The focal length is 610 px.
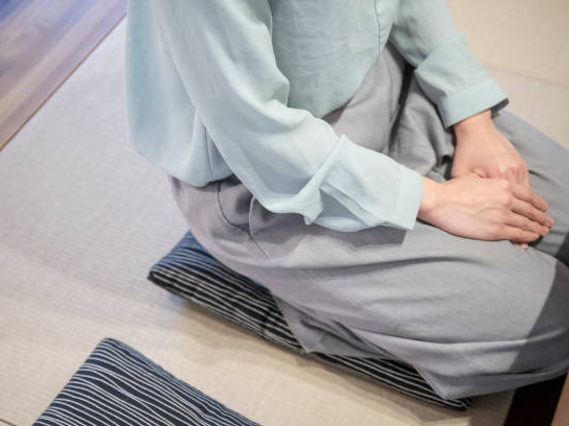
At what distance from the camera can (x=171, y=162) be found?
3.01 feet

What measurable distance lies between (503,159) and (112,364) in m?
0.72

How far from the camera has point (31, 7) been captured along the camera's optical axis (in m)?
1.76

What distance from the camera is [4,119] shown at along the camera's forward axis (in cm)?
153

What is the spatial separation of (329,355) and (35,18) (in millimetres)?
1286

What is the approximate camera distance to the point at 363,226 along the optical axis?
0.83 metres

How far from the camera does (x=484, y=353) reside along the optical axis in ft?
2.97

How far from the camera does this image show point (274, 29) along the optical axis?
74 cm

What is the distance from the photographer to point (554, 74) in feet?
4.86

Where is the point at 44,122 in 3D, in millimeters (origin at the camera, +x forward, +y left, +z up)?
(1526, 593, 223)

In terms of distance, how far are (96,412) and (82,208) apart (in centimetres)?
56

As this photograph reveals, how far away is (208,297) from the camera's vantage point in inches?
45.5

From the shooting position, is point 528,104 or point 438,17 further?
point 528,104

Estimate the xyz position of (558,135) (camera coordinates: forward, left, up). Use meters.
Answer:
(1.39, -0.62, 0.18)

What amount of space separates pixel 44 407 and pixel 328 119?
733 mm

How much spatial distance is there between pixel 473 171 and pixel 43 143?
1.02m

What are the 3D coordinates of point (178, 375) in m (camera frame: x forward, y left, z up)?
(1.14, 0.20, -0.30)

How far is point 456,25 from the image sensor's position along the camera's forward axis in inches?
63.7

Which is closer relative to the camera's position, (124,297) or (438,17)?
(438,17)

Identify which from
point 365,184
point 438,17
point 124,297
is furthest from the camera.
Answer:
point 124,297

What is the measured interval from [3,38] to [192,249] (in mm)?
950

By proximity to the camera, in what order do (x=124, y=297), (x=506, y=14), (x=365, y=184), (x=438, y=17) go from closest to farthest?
1. (x=365, y=184)
2. (x=438, y=17)
3. (x=124, y=297)
4. (x=506, y=14)
